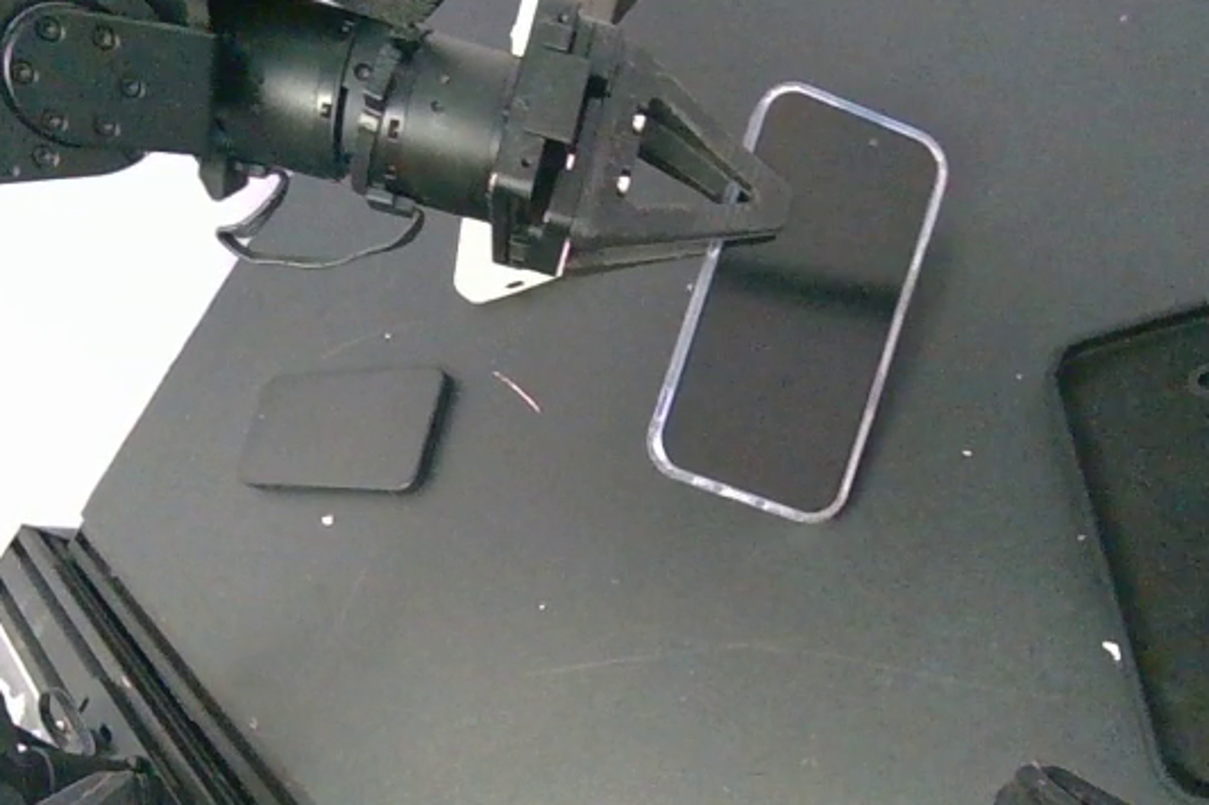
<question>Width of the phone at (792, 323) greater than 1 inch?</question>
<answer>Yes</answer>
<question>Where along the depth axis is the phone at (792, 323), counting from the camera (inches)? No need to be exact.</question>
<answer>14</answer>
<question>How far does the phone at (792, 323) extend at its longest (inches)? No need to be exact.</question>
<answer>7</answer>
